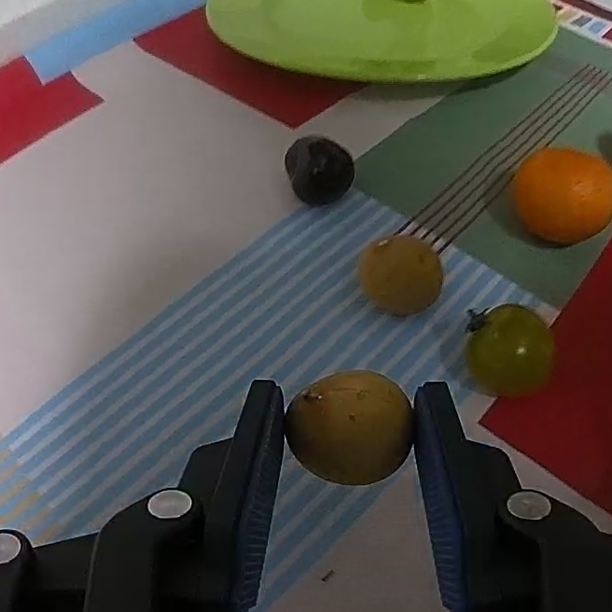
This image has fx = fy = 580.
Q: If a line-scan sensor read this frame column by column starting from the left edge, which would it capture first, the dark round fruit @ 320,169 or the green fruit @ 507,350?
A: the dark round fruit
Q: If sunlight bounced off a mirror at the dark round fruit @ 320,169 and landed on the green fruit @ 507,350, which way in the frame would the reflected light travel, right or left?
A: right
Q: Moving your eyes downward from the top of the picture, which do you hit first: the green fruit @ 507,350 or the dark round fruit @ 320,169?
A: the dark round fruit
